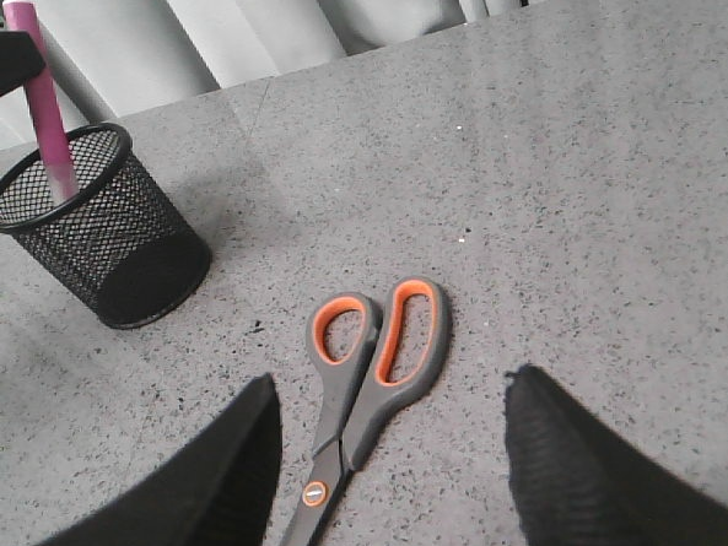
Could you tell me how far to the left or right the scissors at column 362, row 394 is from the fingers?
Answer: 1.5cm to the left.
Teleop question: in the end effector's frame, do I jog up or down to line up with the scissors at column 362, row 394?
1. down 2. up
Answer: 1
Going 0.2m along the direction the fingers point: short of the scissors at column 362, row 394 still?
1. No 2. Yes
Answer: 1
